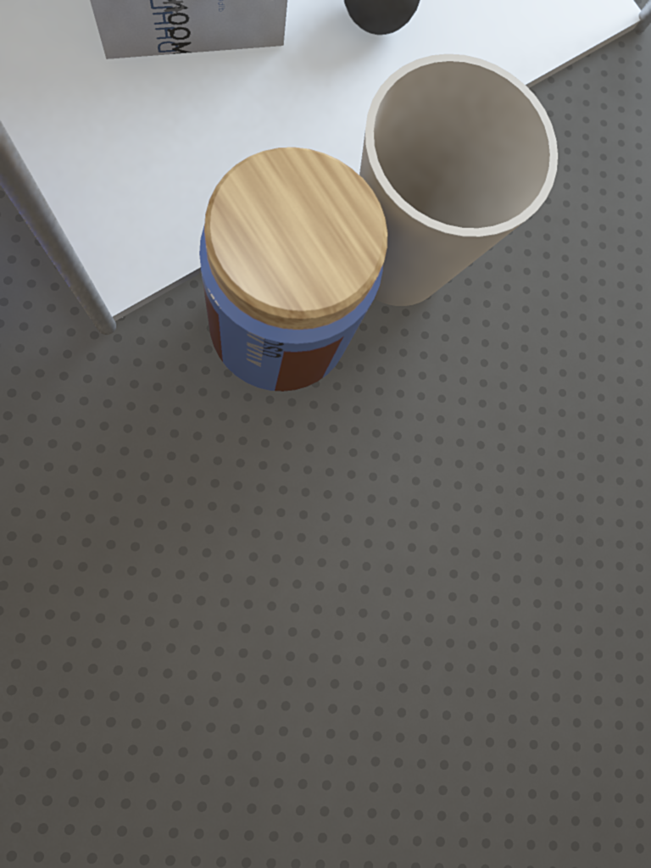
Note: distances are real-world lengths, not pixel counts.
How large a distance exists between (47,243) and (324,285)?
0.09 metres

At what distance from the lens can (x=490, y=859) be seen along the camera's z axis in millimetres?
277

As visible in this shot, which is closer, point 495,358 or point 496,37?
point 495,358

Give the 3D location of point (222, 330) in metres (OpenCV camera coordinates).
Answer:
(-0.040, -0.040, 0.242)

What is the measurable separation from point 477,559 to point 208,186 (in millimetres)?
220

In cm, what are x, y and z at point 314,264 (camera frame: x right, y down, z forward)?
(-0.3, -5.5, 20.5)

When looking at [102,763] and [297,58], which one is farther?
[297,58]

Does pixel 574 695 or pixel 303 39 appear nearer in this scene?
pixel 574 695

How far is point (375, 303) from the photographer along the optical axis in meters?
0.31

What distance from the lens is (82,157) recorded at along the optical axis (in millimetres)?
298

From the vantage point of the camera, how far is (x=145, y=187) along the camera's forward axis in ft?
0.98

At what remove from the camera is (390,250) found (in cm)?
25.2

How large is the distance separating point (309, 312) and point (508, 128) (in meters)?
0.12

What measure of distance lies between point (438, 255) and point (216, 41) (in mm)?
173

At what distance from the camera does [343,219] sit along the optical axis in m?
0.21

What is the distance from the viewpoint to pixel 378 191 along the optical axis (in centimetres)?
22.3

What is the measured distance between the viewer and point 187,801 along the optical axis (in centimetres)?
26.4
